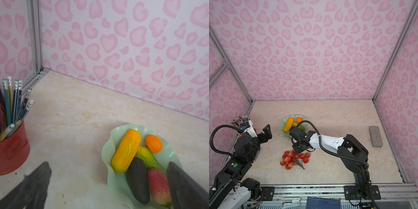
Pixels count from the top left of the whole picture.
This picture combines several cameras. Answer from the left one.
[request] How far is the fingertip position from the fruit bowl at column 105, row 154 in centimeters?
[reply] 23.7 cm
